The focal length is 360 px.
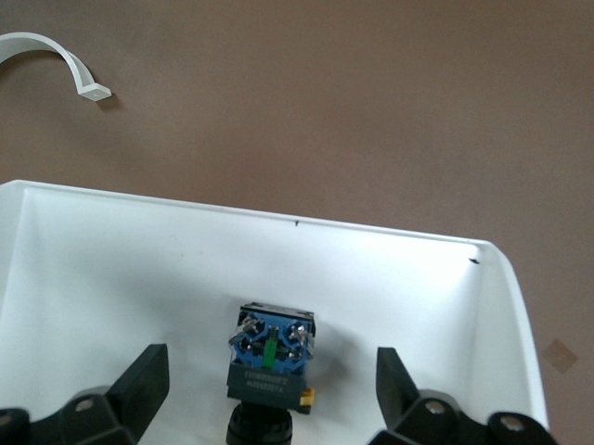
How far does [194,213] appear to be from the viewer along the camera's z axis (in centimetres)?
20.3

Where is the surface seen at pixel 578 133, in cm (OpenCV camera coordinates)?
(29.7, -9.6, 37.8)

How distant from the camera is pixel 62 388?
0.216 metres

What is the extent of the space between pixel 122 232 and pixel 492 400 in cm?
21.0

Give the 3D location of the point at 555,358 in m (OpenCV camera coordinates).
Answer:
(0.266, 0.140, 0.369)

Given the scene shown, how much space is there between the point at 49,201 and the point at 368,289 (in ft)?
0.644

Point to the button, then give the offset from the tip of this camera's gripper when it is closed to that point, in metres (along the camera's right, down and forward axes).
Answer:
[271, 356], offset (-0.002, 0.002, 0.004)

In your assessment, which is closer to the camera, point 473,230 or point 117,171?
point 473,230

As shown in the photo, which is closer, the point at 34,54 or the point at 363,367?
the point at 363,367

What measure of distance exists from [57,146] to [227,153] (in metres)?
0.207

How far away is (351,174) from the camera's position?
0.394m

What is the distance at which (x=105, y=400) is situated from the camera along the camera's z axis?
0.108m

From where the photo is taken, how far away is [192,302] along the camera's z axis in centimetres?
20.8

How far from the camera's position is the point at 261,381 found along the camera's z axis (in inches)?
6.51

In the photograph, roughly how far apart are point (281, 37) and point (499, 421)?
1.365 feet

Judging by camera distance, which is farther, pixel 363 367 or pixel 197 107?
pixel 197 107

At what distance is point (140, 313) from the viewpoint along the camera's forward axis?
0.215m

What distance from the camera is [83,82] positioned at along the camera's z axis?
0.401 m
